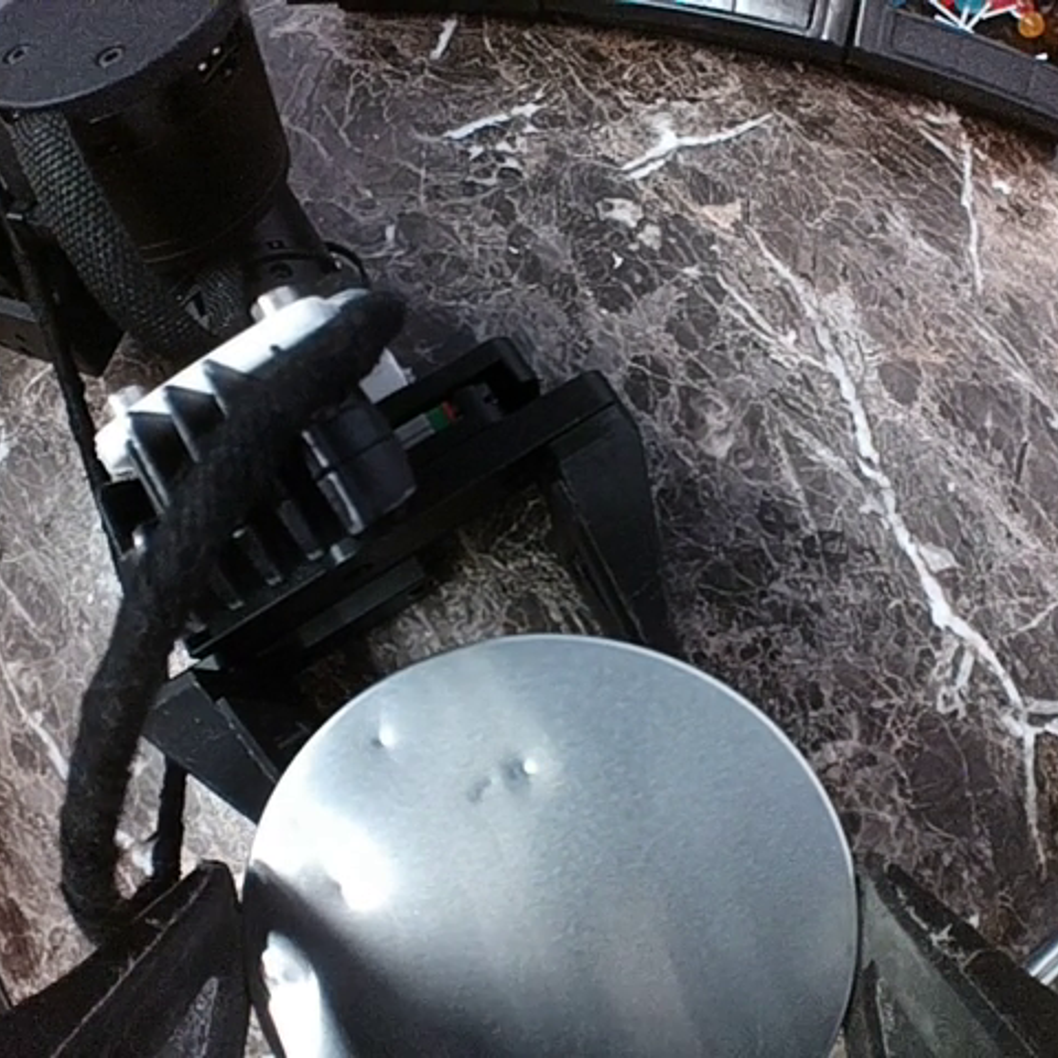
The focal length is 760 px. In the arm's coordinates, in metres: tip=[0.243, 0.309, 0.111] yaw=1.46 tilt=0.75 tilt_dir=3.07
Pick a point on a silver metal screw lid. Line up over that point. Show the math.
Silver metal screw lid: pixel (563, 884)
Where the gripper would land: (543, 913)
Gap right in the picture ≈ 0.003 m
Gap up in the picture ≈ 0.004 m
Picture right, in the arm's axes = (cos(yaw), sin(yaw)) = (cos(1.46), sin(1.46)) = (0.111, 0.994)
Picture up, in the arm's axes = (-sin(yaw), cos(yaw)) = (-0.994, 0.111)
Move = gap right × picture right + gap up × picture up = 0.003 × (0.111, 0.994) + 0.004 × (-0.994, 0.111) = (-0.004, 0.003) m
New position = tip + move = (0.243, 0.309) + (-0.004, 0.003) = (0.239, 0.312) m
Length of the move = √((-0.004)² + 0.003²) = 0.005 m
Already lined up (within 0.02 m)? 0.005 < 0.02, so yes
